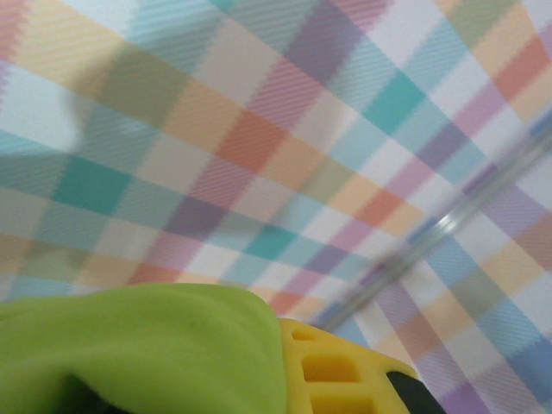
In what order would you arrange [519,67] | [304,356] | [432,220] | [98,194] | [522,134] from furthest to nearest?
[432,220], [522,134], [519,67], [98,194], [304,356]

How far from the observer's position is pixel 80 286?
623 mm

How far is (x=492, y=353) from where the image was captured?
0.695 metres

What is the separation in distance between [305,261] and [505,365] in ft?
1.473

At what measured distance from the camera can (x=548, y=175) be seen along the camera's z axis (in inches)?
27.95

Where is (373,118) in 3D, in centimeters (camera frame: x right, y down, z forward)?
(17.3, -15.1, 56.8)

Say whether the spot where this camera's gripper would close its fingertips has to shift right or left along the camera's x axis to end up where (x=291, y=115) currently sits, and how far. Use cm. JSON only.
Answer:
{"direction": "right", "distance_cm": 3.0}

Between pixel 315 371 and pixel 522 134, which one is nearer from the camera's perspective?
pixel 315 371

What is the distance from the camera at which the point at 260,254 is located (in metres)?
0.719

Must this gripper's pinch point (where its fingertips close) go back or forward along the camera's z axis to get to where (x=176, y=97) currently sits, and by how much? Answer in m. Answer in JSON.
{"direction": "forward", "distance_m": 0.355}

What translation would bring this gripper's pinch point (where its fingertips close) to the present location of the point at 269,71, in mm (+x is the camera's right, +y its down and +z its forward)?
(-3, -222, 369)

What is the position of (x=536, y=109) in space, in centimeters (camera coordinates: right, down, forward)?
(53.2, -19.9, 67.3)

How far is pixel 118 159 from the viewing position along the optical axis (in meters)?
0.481

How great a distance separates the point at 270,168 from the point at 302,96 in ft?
0.433

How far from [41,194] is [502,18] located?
28.93 inches

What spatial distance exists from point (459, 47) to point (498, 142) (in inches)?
11.14

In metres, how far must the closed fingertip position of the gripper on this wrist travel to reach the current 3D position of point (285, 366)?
0.028

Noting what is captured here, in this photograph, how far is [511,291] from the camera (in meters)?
0.700

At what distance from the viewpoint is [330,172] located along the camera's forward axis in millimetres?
620

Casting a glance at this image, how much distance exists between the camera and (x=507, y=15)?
1.677ft

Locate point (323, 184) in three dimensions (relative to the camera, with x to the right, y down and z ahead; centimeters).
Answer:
(9.7, -4.5, 63.5)

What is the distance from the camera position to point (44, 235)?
1.728ft

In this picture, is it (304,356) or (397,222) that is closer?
(304,356)

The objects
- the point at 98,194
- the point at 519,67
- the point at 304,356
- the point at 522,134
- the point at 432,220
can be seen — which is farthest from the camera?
the point at 432,220

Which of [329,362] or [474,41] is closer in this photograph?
[329,362]

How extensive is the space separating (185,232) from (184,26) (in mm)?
340

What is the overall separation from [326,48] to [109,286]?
1.854 ft
